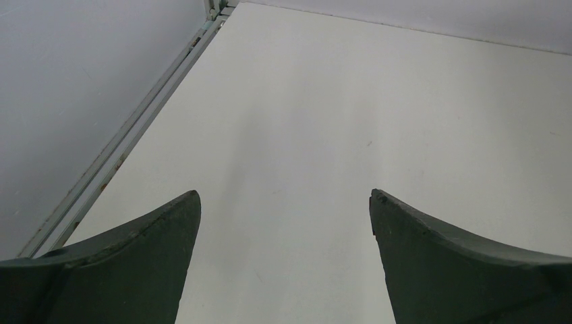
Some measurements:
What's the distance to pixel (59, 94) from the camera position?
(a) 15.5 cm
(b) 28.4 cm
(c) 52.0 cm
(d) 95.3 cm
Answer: (b)
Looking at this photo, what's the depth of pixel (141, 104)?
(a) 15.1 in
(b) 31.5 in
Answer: (a)
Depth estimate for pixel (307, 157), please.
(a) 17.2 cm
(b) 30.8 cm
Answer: (b)
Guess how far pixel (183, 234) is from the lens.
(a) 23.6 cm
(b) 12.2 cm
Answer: (b)
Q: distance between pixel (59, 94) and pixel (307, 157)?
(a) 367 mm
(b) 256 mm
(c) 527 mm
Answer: (b)
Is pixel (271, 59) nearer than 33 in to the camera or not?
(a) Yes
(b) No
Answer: (a)
